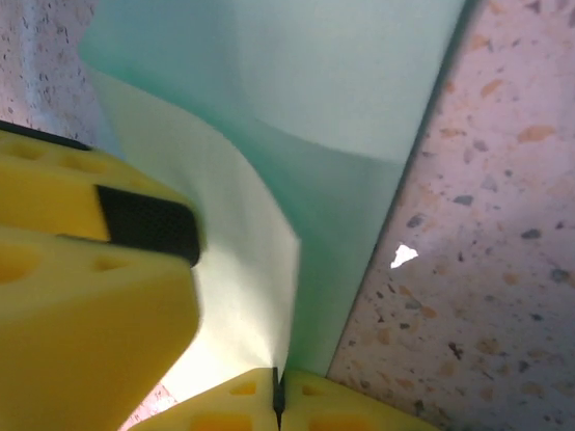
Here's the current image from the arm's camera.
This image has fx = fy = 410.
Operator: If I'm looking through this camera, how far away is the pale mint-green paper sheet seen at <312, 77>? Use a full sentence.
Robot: From the lens, the pale mint-green paper sheet seen at <312, 77> is about 7.1 cm away.
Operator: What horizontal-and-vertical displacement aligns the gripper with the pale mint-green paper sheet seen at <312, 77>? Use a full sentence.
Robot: Lining the jaws up with the pale mint-green paper sheet seen at <312, 77> requires a translation of 0.5 cm right and 6.6 cm up.
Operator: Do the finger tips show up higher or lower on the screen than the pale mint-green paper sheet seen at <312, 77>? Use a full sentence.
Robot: In the image, the finger tips appear lower than the pale mint-green paper sheet seen at <312, 77>.
